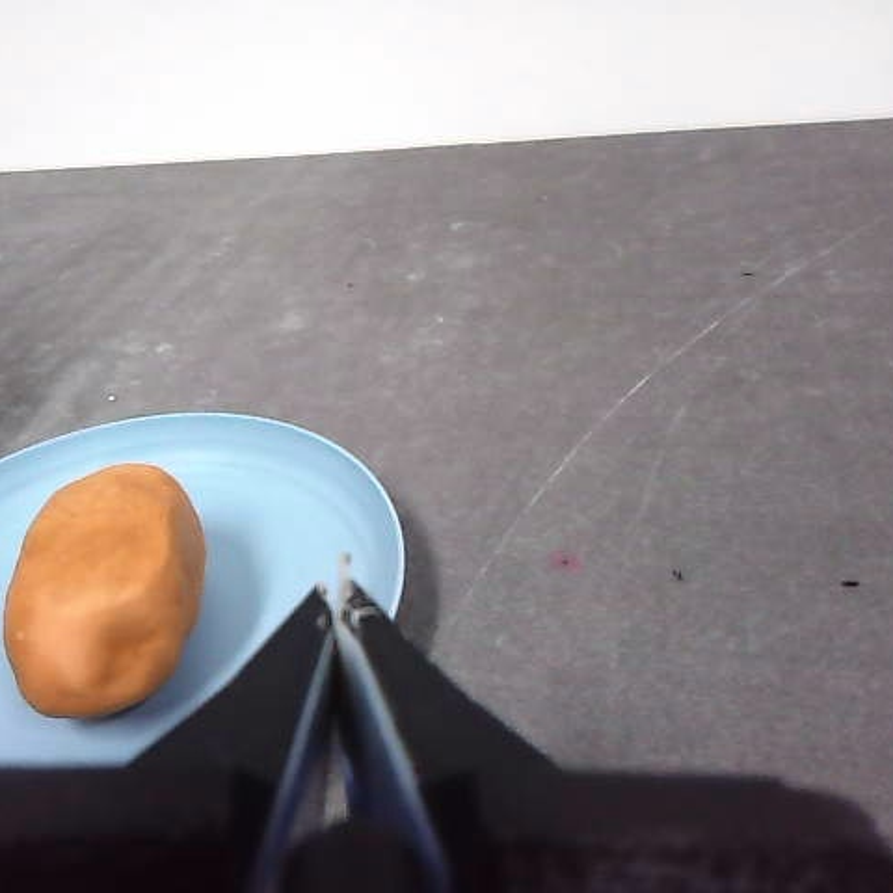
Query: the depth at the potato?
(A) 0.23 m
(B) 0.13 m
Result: A
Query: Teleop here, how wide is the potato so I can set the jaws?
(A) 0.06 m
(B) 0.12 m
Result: A
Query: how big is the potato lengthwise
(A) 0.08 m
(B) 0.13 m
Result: A
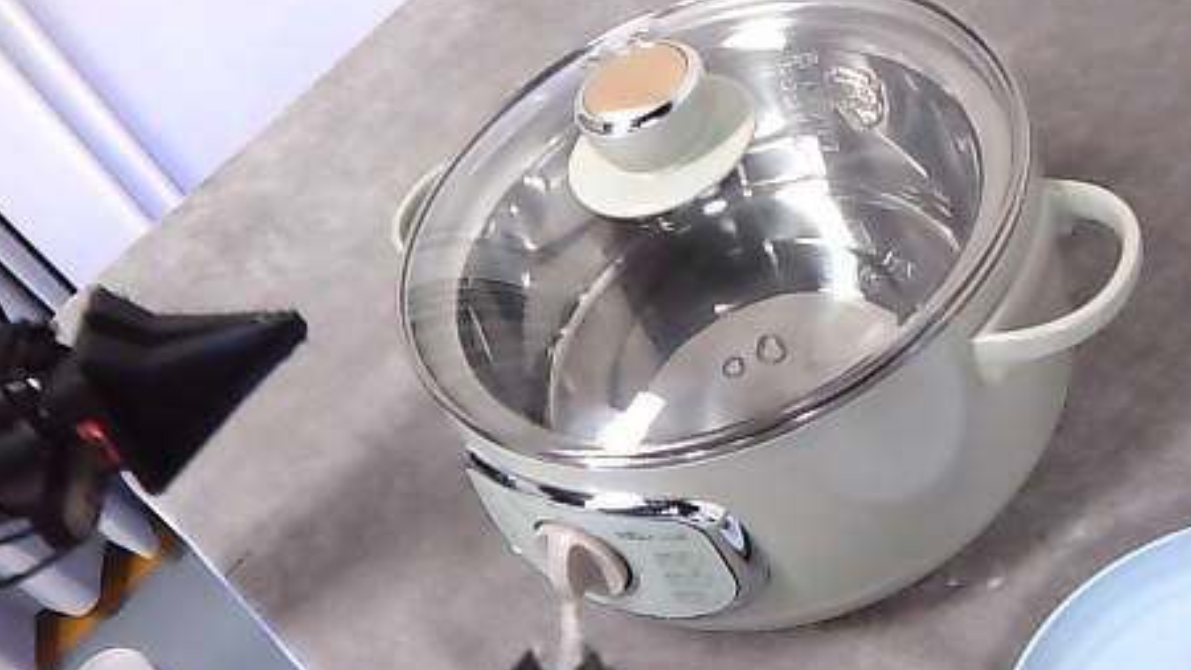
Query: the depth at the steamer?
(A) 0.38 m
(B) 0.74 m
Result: A
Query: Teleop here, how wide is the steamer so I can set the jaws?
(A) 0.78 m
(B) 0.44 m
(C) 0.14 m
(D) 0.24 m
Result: D
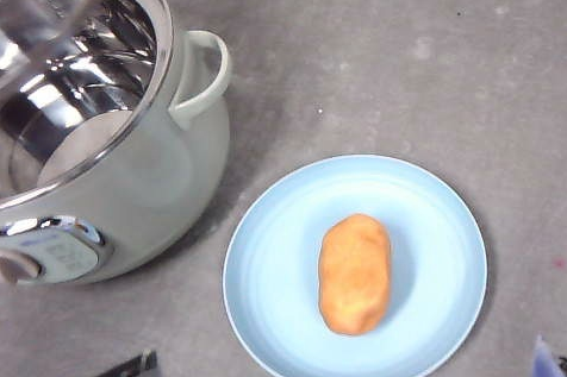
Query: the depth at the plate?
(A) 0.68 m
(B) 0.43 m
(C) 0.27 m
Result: B
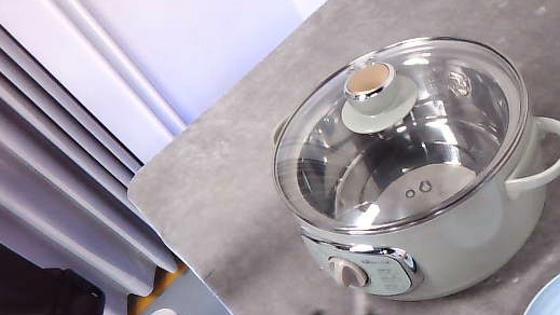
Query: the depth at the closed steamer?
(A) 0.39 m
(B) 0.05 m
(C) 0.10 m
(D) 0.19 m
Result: A
